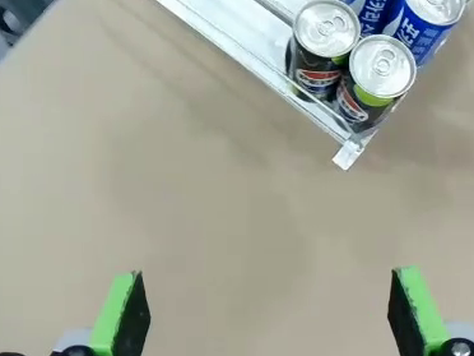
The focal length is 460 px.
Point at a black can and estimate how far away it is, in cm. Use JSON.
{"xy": [325, 27], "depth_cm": 34.8}
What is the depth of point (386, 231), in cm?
43.5
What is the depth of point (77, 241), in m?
0.434
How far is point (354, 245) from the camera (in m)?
0.432
